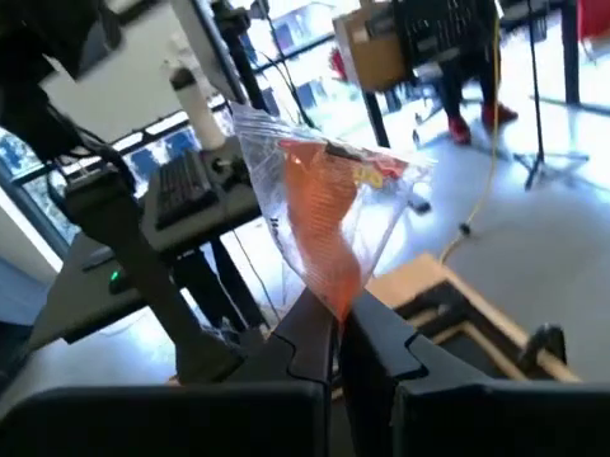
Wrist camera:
Depth of pixel (108, 78) from the viewer?
Answer: Looks like 2.69m.
Quick check: how far is the red candy seen at (323, 216) from pixel (132, 53)?
Answer: Estimated: 3.03m.
How far off is the red candy seen at (323, 216) from whoever took this picture?
Answer: That's 0.10m.
Which of these is closer to the viewer: pixel (346, 295) or pixel (132, 53)?
Answer: Pixel (346, 295) is nearer.
I need the actual distance from pixel (549, 99) to pixel (108, 78), not the on-screen one.
Answer: Somewhere around 3.13m.
